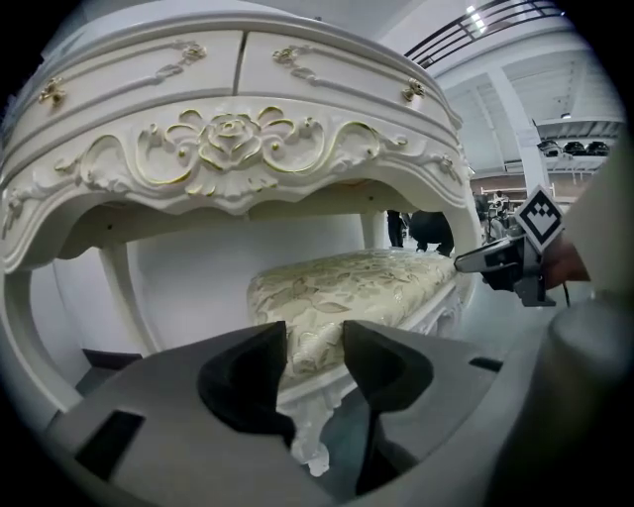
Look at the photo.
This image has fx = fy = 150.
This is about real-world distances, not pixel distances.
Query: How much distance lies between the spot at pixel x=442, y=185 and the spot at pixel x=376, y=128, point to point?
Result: around 121 mm
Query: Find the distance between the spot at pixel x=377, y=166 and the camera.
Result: around 127 mm
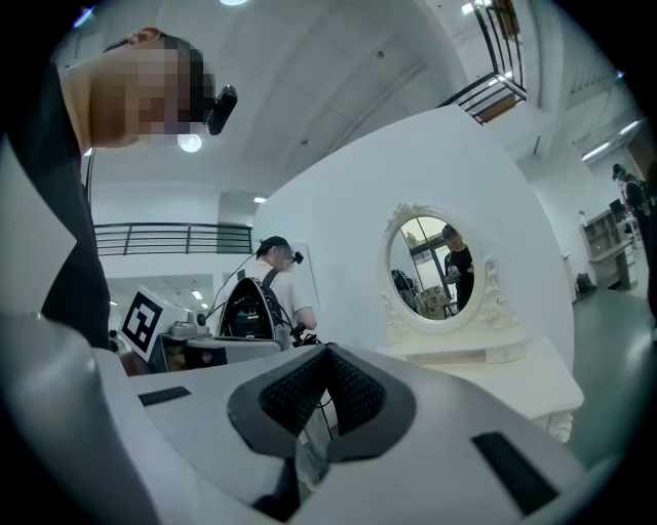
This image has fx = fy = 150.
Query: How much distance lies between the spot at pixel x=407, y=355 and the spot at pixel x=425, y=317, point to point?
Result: around 243 mm
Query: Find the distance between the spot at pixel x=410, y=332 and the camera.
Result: around 814 mm
